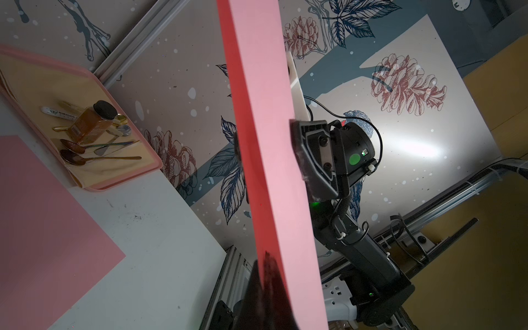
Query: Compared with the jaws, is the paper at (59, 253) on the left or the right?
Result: Left
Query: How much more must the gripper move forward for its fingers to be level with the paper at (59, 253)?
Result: 14.6 cm
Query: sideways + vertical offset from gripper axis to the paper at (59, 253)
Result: 33.6 cm left; 17.7 cm down
